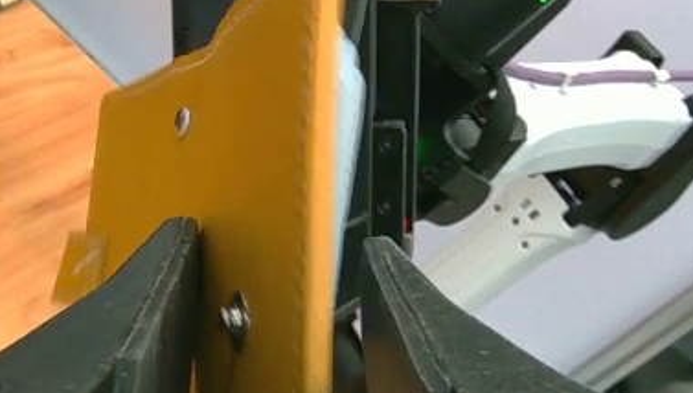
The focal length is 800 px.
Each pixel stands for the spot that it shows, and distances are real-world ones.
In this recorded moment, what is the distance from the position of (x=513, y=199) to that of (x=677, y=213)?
0.360 m

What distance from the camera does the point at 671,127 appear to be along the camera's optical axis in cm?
49.1

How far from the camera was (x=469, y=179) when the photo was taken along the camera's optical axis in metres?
0.352

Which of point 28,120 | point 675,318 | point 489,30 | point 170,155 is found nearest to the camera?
point 170,155

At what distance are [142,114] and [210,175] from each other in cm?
4.2

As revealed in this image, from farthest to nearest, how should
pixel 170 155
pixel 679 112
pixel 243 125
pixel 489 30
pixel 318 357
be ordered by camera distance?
pixel 679 112 → pixel 489 30 → pixel 170 155 → pixel 243 125 → pixel 318 357

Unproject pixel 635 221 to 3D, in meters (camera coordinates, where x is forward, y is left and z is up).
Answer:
(0.556, -0.195, -0.016)

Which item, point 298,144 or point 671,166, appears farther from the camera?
point 671,166

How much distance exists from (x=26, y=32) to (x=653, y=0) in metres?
0.674

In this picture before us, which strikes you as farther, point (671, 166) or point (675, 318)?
point (675, 318)

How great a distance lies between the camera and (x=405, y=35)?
0.237 m

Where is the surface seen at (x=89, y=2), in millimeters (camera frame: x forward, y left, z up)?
(997, 336, 252)

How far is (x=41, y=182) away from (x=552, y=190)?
463 mm

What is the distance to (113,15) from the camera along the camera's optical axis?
3.260 ft

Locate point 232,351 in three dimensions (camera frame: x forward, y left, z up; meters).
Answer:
(0.128, 0.018, -0.025)

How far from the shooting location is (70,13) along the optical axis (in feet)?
3.319

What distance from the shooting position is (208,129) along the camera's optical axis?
14.7cm

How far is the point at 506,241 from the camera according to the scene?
1.948 ft

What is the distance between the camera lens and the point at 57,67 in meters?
0.872

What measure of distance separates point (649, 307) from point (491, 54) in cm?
69.1

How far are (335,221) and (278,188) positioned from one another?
0.43 inches

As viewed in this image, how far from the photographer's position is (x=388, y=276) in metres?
0.116

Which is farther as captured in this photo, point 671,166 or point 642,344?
point 642,344
